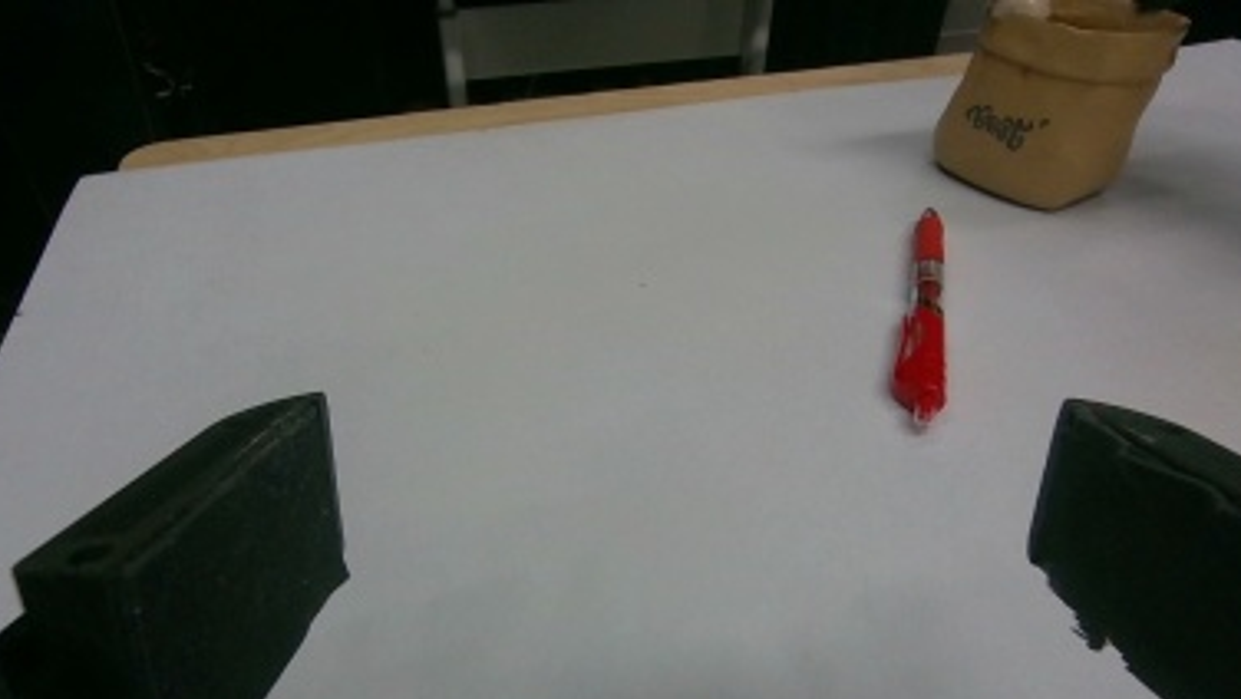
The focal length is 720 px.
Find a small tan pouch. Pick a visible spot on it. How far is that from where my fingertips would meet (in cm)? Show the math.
Where the fingertips would meet: at (678, 443), depth ≈ 11.4 cm
Small tan pouch: at (1031, 140), depth ≈ 32.1 cm
Ahead = object depth - fingertip depth = 32.1 - 11.4 = 20.7 cm
Right of the fingertips ≈ 17.7 cm
Down from the fingertips ≈ -12.3 cm
Total distance = sqrt(ahead^2 + right^2 + down^2) = sqrt(20.7^2 + 17.7^2 + (-12.3)^2) = 29.9 cm
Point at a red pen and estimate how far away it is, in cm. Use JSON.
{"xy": [922, 364], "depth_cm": 22.9}
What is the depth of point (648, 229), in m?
0.316
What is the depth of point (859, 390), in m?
0.234
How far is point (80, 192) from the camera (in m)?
0.343
